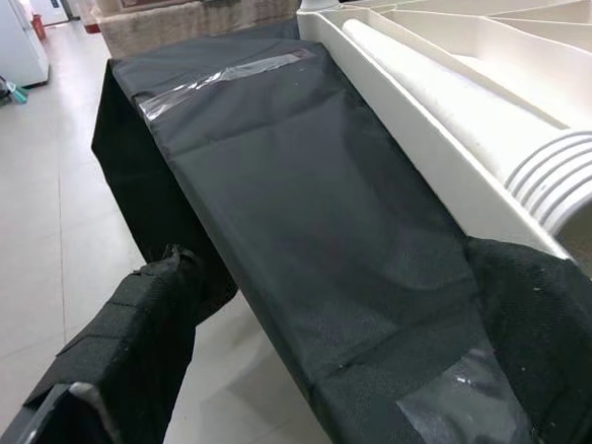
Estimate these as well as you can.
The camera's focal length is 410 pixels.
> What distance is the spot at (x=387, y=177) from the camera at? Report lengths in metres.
Along the camera's viewing axis, the spot at (x=387, y=177) is 0.221 m out.
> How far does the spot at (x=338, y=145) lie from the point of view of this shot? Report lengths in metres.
The spot at (x=338, y=145) sits 0.258 m from the camera.
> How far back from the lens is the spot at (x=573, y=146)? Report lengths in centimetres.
The spot at (x=573, y=146) has a depth from the camera of 12.8 cm.
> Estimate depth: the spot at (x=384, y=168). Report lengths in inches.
Relative to the camera, the spot at (x=384, y=168) sits at a depth of 9.0 in.
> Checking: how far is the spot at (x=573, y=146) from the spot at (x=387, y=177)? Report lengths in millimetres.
A straight line from the spot at (x=573, y=146) to the spot at (x=387, y=177) would be 100 mm long.
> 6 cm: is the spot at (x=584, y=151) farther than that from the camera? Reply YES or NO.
YES
